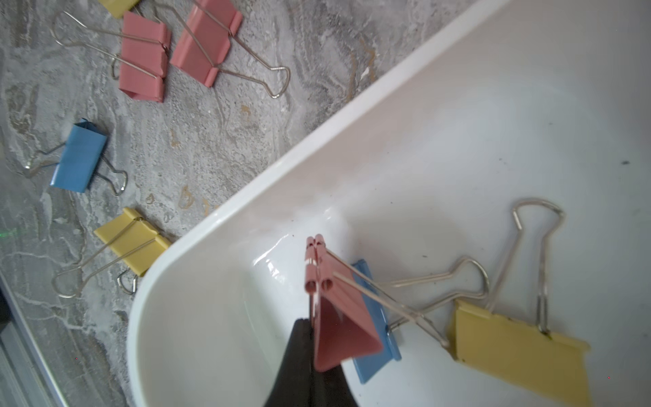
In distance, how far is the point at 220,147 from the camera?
157mm

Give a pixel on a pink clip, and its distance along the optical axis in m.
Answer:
(335, 317), 0.081 m

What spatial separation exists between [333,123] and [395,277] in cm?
9.1

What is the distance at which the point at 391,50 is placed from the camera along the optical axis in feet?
0.423

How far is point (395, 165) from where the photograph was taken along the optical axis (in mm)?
125

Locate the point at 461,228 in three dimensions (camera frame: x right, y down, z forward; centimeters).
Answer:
(7.6, 1.3, 11.6)

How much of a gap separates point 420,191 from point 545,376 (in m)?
0.087

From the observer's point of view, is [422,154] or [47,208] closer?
[422,154]

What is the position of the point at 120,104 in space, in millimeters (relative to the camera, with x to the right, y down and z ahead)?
(-152, -71, 180)

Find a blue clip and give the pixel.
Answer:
(379, 356)

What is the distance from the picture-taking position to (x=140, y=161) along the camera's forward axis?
17.5cm

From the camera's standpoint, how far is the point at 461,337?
10.6 centimetres

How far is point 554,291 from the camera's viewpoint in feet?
0.352

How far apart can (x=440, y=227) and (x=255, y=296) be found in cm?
11.5

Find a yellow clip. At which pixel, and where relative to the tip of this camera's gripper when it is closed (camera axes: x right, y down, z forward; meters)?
[518, 353], offset (0.089, 0.011, 0.003)

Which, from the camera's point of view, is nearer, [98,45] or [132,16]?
[132,16]

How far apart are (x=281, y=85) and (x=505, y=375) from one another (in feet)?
0.586

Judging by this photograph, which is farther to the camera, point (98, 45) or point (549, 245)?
point (98, 45)

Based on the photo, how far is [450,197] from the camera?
0.117 metres

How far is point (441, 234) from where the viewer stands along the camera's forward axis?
0.118 metres
